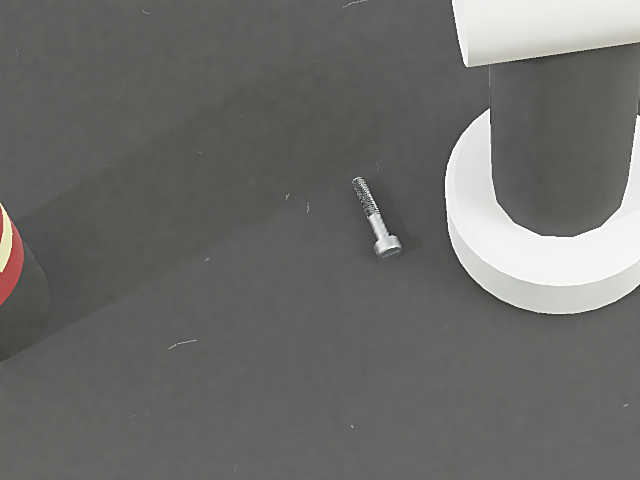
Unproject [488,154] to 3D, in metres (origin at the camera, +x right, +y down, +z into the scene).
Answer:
(0.071, -0.036, 0.616)

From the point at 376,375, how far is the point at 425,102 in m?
0.138

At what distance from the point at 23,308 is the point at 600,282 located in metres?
0.243

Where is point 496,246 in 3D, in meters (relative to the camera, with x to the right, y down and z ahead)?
(0.072, 0.003, 0.595)

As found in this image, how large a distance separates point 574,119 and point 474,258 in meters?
0.106

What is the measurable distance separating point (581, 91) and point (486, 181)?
11.5cm

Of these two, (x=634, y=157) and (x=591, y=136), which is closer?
(x=591, y=136)

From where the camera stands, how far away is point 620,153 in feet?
1.815

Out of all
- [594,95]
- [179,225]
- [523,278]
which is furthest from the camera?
[179,225]

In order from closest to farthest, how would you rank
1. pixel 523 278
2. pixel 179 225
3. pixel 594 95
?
pixel 594 95, pixel 523 278, pixel 179 225

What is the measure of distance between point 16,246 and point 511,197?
0.205 meters

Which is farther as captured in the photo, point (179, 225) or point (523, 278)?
point (179, 225)

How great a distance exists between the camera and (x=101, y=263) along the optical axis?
0.653m

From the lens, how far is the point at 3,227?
0.589 m

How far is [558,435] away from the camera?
1.939ft

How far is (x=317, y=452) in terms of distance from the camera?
0.600 m

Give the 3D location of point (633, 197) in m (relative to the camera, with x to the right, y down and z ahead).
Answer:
(0.129, -0.017, 0.598)

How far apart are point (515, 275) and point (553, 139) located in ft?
0.267

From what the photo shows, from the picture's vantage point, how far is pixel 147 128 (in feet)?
2.247

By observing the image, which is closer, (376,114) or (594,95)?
(594,95)

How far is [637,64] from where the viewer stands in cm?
50.6

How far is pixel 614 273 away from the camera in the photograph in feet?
1.927

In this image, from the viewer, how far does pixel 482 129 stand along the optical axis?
62.2cm
